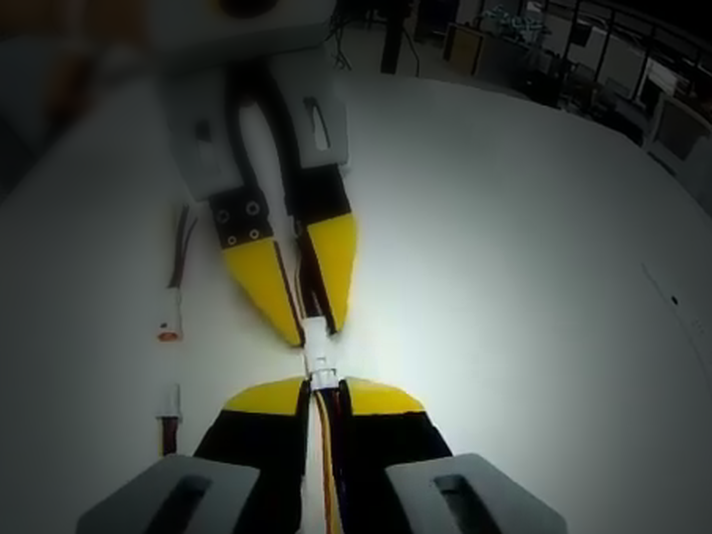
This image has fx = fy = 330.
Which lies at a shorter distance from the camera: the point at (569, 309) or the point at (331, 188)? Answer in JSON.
{"value": "point at (331, 188)"}
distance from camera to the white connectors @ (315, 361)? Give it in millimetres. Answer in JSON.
{"value_mm": 134}
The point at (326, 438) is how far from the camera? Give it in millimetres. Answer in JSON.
{"value_mm": 111}
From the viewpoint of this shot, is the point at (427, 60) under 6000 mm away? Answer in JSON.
{"value": true}
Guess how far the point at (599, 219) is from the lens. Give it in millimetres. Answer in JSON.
{"value_mm": 275}
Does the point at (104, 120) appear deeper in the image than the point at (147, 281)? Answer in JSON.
{"value": true}
